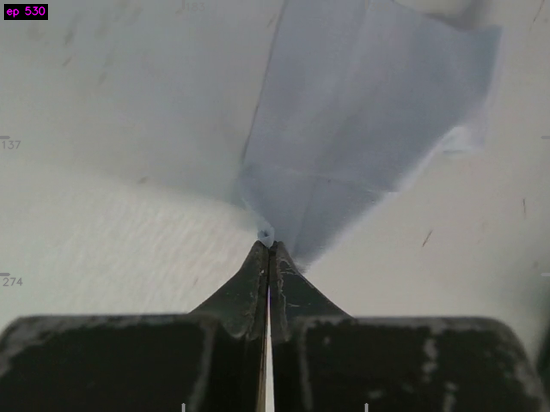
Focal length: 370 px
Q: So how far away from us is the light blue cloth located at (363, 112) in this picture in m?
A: Roughly 0.160 m.
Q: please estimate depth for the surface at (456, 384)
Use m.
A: Roughly 0.030 m.
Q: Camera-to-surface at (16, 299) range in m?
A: Roughly 0.152 m.
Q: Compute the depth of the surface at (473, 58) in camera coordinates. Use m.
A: Roughly 0.162 m.
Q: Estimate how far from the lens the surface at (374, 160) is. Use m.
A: Roughly 0.171 m.
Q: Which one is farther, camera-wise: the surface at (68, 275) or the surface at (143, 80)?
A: The surface at (68, 275).
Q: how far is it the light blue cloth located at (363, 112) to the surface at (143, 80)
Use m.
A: Roughly 0.090 m.
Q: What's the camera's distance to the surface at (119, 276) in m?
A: Roughly 0.161 m.
